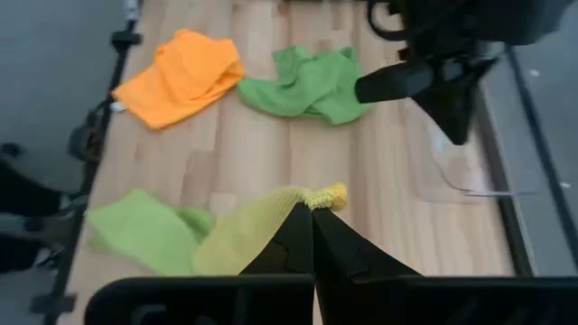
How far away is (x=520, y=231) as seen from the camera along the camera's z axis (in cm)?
51.3

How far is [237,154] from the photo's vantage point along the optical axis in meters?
0.540

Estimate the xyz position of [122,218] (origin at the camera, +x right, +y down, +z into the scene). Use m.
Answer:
(-0.255, 0.084, 0.453)

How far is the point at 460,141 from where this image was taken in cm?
28.7

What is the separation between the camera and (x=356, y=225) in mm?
508

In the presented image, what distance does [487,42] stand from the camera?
24.9 cm

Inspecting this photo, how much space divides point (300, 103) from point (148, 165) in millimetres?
298

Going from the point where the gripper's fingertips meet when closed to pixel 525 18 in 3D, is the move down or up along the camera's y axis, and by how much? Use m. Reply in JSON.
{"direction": "up", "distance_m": 0.123}

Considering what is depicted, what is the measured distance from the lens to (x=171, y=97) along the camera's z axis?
0.559 m

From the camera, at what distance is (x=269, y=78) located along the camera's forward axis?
1.999 ft

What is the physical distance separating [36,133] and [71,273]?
106.7 cm

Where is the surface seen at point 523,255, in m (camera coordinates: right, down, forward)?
(0.411, 0.156, 0.499)

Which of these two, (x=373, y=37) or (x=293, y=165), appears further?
(x=373, y=37)

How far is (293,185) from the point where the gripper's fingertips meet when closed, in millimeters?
418

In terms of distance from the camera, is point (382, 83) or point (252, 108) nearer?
point (382, 83)

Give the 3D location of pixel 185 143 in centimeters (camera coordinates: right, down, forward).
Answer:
(-18.5, -4.1, 54.1)

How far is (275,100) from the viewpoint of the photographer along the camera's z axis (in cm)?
56.0

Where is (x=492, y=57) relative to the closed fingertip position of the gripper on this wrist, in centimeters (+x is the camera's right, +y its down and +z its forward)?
(17.8, -11.7, 15.4)

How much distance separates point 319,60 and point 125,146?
1.343 feet

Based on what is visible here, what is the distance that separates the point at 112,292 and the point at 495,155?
69.2cm

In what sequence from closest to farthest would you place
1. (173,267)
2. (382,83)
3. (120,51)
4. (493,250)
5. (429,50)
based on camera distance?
(382,83) → (429,50) → (173,267) → (493,250) → (120,51)

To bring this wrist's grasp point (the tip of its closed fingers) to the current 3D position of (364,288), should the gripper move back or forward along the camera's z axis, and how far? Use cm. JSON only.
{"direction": "back", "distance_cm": 5.5}

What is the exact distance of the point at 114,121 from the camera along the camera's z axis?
54.6 cm

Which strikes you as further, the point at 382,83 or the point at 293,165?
the point at 293,165

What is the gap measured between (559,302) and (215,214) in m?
0.490

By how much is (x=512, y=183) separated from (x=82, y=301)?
0.777 m

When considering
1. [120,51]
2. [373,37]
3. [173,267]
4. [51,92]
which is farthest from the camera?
[51,92]
